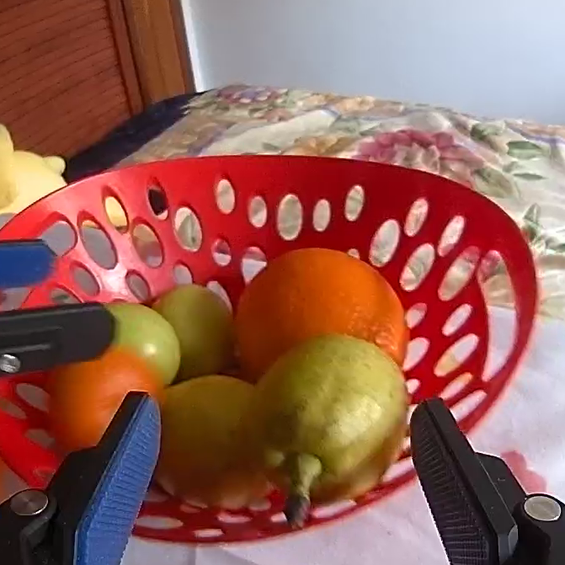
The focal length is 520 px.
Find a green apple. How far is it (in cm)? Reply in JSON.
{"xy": [141, 332], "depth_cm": 22.3}
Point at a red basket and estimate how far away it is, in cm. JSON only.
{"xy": [131, 232], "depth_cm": 29.7}
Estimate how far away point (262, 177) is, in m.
0.309
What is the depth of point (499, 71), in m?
1.717
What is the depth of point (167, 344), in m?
0.230
